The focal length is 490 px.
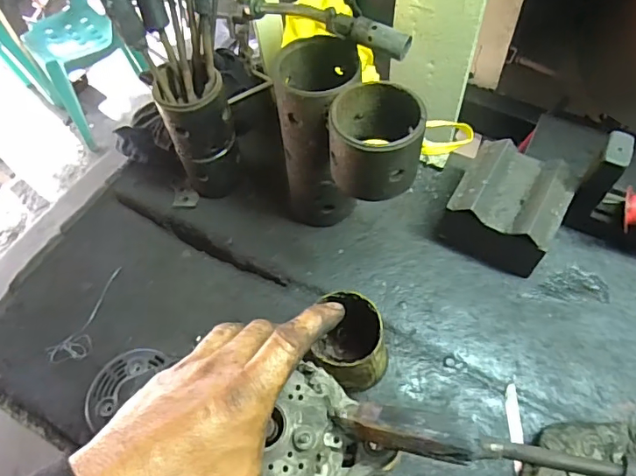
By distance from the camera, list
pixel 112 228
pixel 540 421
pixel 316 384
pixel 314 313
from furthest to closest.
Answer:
pixel 112 228
pixel 540 421
pixel 316 384
pixel 314 313

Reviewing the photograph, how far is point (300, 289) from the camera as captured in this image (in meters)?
0.630

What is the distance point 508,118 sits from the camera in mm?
1086

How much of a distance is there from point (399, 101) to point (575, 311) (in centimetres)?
32.1

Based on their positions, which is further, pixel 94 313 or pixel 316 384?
pixel 94 313

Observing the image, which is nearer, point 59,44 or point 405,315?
point 405,315

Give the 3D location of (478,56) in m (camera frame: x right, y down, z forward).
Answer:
(0.343, -0.387, 1.055)

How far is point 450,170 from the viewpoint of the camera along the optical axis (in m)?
0.686

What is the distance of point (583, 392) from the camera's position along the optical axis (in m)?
0.533

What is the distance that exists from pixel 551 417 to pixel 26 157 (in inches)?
93.54

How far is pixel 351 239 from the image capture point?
64.3cm

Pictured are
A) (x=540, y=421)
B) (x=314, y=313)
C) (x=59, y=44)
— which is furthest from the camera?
(x=59, y=44)

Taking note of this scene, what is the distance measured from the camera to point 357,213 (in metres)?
0.664

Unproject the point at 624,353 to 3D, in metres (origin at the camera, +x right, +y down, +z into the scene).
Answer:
(0.340, 0.129, 0.550)

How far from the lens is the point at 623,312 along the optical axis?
1.890 ft

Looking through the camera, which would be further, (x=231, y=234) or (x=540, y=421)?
(x=231, y=234)

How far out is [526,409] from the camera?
532 mm

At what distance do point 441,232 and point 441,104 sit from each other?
27.4 centimetres

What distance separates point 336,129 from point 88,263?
0.392 meters

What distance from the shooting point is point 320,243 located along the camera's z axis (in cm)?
64.5

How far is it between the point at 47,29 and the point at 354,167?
2.142m

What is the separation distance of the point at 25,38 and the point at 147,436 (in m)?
2.315

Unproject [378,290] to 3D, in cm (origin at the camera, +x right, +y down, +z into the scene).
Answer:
(7.4, 6.5, 60.7)
